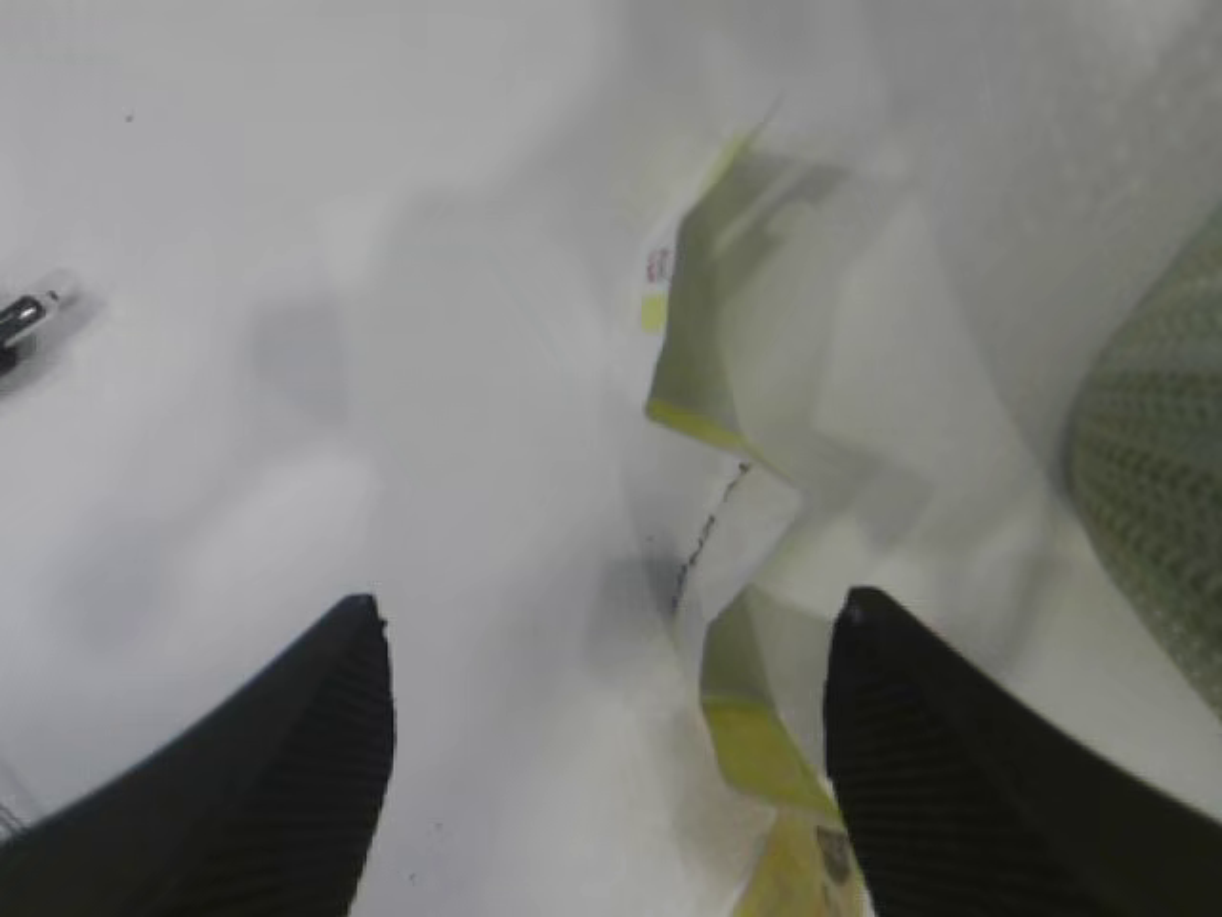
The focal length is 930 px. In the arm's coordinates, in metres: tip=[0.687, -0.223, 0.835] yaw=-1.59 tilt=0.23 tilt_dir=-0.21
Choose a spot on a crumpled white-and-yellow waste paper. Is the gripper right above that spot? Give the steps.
Crumpled white-and-yellow waste paper: pixel (753, 476)
Where the gripper would land: (590, 525)
Offset right in the picture: about 0.028 m
Offset up in the picture: about 0.008 m
Picture right, in the arm's axes = (cos(yaw), sin(yaw)) = (cos(-1.59), sin(-1.59)) = (-0.019, -1.000)
Picture up, in the arm's axes = (-sin(yaw), cos(yaw)) = (1.000, -0.019)
Move = offset right * picture right + offset up * picture up = 0.028 * (-0.019, -1.000) + 0.008 * (1.000, -0.019) = (0.007, -0.028) m
Target = tip + move = (0.687, -0.223) + (0.007, -0.028) = (0.694, -0.251) m
Length of the move = sqrt(0.007^2 + (-0.028)^2) = 0.029 m
Lined up (within 0.02 m)? 0.029 >= 0.02, so no
